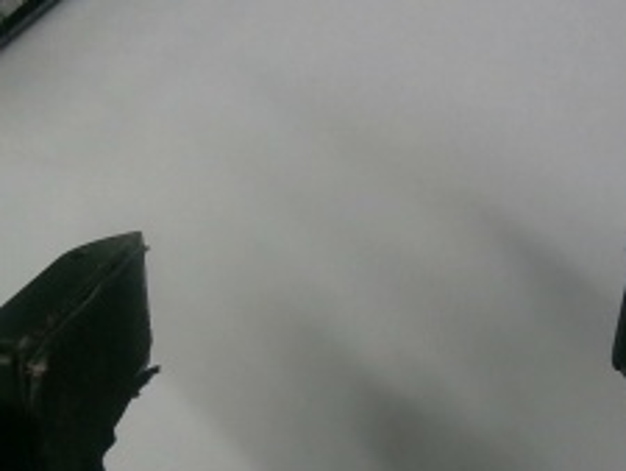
Q: Calculate the distance from the spot at pixel (326, 199) to the spot at pixel (18, 444). Answer in millimeters. Digits only.
A: 134
Q: Quick one: depth of the spot at pixel (18, 444) in millimeters? Digits only.
A: 64
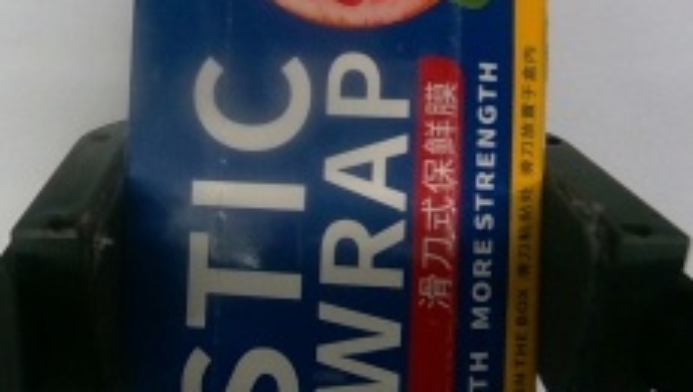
Q: Calculate the distance from the spot at pixel (384, 94) to the spot at pixel (483, 104). Answer in millimeters. Digits only.
A: 11
Q: Quick one: depth of the spot at pixel (293, 333) in millimeters? Digits only.
A: 72
